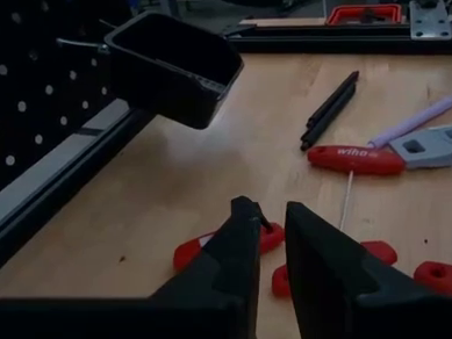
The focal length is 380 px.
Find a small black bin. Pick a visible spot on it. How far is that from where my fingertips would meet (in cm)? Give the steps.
Where the fingertips would meet: at (267, 220), depth ≈ 11.0 cm
Small black bin: at (177, 83), depth ≈ 31.8 cm
Ahead = object depth − fingertip depth = 31.8 − 11.0 = 20.8 cm
Right of the fingertips ≈ -5.7 cm
Down from the fingertips ≈ -7.9 cm
Total distance = √(ahead² + right² + down²) = √(20.8² + (-5.7)² + (-7.9)²) = 23.0 cm
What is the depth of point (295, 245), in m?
0.09
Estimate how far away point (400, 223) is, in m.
0.27
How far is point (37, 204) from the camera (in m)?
0.32
